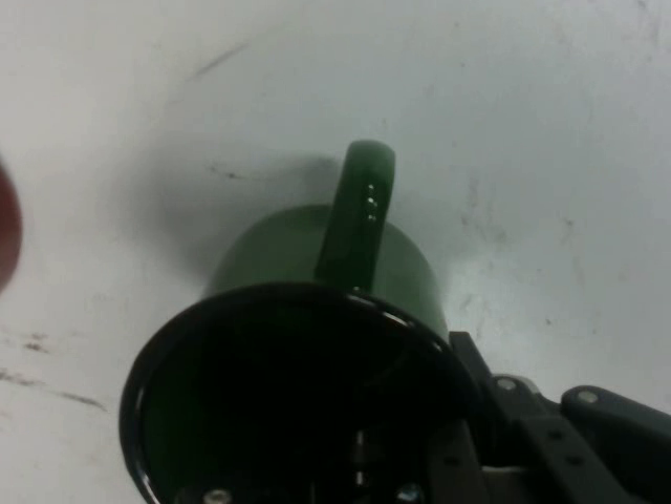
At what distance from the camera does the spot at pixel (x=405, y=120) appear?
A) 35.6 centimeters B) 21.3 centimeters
B
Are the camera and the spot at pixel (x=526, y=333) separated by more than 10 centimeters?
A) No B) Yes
B
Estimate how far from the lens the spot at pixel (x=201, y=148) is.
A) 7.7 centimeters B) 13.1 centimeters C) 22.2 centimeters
C
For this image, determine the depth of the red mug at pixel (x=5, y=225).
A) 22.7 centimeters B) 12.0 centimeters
A
